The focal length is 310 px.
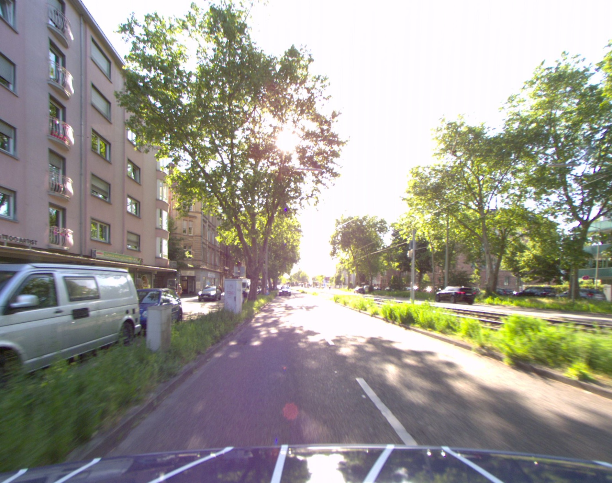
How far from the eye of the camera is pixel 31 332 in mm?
4321

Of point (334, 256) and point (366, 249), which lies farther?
point (334, 256)

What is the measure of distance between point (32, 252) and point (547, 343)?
18267mm

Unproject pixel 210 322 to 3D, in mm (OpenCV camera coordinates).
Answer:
(-3394, 2830, 10442)

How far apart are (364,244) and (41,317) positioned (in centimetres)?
7031

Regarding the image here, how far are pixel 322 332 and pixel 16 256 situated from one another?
14.2 metres

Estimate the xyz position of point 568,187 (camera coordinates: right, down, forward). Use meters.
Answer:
(23.63, -4.62, 31.23)

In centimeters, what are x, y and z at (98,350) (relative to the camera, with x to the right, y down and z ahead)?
(-426, 221, 585)

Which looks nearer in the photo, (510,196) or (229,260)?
(510,196)

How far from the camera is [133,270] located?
80.2ft

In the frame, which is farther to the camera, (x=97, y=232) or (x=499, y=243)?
(x=499, y=243)

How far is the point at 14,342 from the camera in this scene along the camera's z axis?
3.98 metres

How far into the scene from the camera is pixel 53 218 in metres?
17.3

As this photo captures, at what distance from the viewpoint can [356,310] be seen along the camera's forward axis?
1783cm

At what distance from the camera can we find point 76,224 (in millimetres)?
17705

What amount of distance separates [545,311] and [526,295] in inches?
591

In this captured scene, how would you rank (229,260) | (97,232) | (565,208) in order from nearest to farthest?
1. (97,232)
2. (565,208)
3. (229,260)

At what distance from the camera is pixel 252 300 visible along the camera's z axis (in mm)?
23941

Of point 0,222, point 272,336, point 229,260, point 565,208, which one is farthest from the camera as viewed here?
point 229,260

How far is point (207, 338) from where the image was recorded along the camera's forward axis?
7942 millimetres

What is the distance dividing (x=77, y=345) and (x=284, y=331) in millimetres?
6852

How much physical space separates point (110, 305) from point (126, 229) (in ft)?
63.9

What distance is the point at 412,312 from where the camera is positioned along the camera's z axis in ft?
37.7
